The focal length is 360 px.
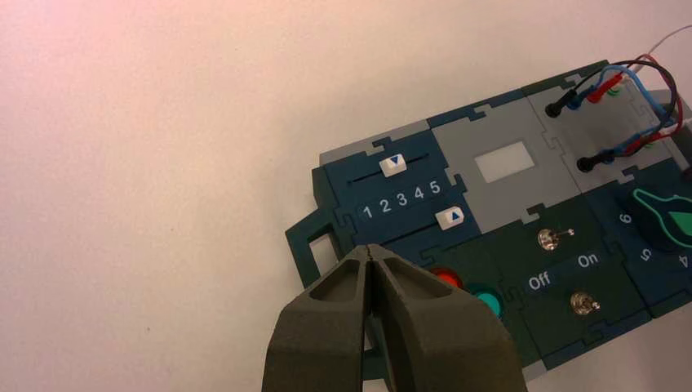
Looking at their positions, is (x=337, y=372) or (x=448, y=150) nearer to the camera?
(x=337, y=372)

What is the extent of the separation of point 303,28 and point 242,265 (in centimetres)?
28.6

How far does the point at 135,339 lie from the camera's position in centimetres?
31.9

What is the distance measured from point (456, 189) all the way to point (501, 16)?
297 millimetres

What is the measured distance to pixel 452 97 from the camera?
1.353ft

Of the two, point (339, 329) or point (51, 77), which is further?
point (51, 77)

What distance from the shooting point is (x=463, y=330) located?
0.073 meters

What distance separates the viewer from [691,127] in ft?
1.059

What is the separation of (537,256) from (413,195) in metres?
0.109

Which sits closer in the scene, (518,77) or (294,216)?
(294,216)

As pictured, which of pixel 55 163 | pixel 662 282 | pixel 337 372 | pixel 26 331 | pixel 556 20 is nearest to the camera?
pixel 337 372

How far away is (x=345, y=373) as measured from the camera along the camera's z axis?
6.9 centimetres

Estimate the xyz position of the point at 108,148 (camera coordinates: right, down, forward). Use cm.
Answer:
(-24.7, -5.3, 36.7)

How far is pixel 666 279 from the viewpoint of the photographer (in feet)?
0.920

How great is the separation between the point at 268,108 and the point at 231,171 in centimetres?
8.3

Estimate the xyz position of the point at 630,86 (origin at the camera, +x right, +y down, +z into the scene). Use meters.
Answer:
(0.269, -0.106, 0.330)

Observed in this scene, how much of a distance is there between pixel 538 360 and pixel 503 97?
21.9 cm

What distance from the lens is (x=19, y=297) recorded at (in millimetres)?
322

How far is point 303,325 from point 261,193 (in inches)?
11.79

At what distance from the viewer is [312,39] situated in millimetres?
421

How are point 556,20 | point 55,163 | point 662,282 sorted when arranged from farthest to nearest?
point 556,20
point 55,163
point 662,282

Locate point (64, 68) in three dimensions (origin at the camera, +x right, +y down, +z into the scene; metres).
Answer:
(-0.312, -0.146, 0.389)

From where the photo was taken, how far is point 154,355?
0.316 m
